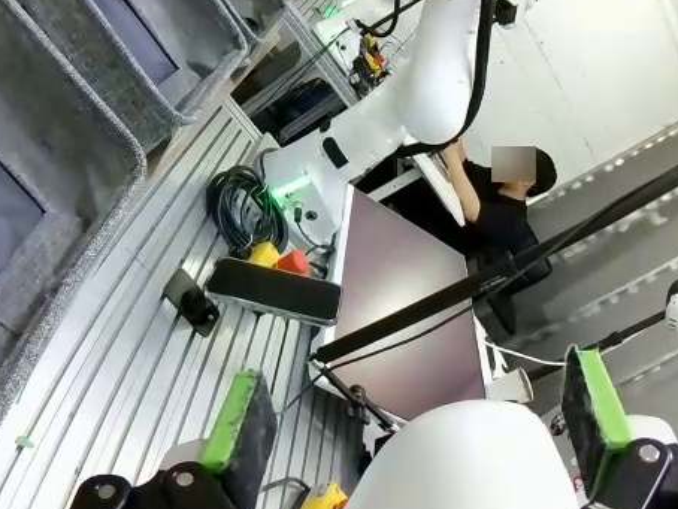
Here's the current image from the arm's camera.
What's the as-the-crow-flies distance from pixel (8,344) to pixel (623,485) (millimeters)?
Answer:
My estimate is 332 mm.
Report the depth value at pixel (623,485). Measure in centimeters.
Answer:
8 cm or so.
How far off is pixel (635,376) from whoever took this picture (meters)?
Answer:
Around 2.51 m.
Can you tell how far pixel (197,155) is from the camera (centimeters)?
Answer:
About 85 cm.
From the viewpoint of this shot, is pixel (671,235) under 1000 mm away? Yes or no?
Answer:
No.
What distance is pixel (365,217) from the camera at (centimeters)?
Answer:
Close to 116 cm.
